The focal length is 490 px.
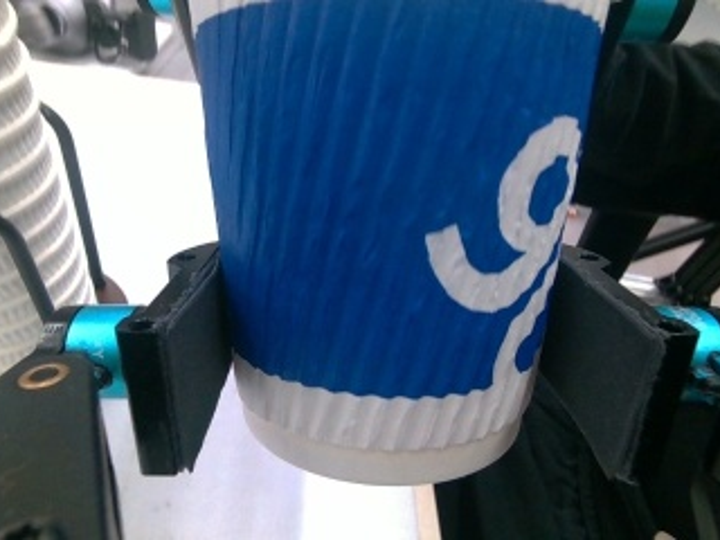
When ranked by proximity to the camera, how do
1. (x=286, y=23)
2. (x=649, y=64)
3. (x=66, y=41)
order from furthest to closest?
(x=66, y=41), (x=649, y=64), (x=286, y=23)

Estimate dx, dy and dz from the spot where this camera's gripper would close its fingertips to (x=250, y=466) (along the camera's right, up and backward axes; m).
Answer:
(-0.060, -0.093, -0.132)

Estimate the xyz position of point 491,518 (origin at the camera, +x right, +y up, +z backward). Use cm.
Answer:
(8.4, -15.9, -31.6)

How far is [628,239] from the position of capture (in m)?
0.432

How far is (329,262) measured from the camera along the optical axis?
2.79 inches

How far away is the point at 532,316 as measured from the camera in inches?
3.22

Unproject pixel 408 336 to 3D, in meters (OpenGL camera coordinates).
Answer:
(0.007, -0.010, -0.074)

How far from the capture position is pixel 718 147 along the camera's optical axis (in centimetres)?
33.5

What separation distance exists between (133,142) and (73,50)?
1.553m

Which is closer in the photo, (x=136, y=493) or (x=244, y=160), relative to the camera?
(x=244, y=160)

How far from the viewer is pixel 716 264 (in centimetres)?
139.1

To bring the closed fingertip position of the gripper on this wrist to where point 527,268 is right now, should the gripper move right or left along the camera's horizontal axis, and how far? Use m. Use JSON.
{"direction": "right", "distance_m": 0.021}

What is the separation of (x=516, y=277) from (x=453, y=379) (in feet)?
0.061

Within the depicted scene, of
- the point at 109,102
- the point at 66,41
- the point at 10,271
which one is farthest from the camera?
the point at 66,41

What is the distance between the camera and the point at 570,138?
7.3 centimetres

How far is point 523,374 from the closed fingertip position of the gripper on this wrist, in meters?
0.038

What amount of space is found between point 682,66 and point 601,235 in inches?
6.14

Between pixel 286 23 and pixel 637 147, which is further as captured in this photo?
pixel 637 147

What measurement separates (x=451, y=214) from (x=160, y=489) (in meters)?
0.225

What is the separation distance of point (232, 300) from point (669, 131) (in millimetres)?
345

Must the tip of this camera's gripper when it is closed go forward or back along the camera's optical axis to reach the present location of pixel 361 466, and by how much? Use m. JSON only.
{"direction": "back", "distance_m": 0.031}

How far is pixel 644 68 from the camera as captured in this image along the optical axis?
31.1 centimetres

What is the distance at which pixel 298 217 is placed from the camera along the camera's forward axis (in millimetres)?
70

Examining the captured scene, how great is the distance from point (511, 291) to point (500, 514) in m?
0.296

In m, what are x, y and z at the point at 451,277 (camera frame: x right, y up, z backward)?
(0.013, -0.001, -0.071)

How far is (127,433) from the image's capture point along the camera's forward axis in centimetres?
24.4

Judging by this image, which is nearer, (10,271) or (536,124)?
(536,124)
